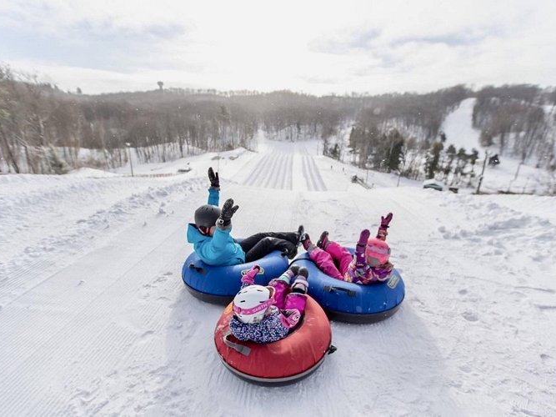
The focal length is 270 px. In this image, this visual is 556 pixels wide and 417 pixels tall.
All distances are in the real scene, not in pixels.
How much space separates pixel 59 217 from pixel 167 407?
6102 mm

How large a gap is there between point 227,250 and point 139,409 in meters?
1.97

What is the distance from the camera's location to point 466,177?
144ft

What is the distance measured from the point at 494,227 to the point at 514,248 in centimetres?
92

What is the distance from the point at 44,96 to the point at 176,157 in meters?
23.5

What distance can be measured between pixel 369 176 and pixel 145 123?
41688 mm

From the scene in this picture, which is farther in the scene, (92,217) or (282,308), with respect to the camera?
(92,217)

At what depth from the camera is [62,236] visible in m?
5.73

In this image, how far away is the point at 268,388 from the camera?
2839mm

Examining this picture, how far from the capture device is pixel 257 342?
2763mm

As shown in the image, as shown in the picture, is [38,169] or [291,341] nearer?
[291,341]

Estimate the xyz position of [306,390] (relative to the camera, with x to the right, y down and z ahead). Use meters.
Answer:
(0.29, 1.88, 2.81)

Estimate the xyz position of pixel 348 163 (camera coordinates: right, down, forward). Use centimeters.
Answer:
(1309, -831, 5076)

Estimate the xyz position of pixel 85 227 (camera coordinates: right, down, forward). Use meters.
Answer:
(-4.32, 0.42, 6.20)

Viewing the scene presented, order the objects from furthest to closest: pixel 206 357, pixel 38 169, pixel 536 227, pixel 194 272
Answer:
1. pixel 38 169
2. pixel 536 227
3. pixel 194 272
4. pixel 206 357

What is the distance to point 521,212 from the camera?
648 centimetres

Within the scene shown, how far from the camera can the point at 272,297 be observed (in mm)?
2755

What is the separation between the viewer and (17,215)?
6.43 meters

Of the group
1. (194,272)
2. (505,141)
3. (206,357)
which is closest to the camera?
(206,357)

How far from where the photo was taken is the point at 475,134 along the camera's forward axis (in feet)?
231

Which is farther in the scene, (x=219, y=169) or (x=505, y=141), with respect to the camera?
(x=505, y=141)

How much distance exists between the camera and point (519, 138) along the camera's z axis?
186 ft

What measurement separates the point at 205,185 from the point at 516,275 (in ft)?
30.1
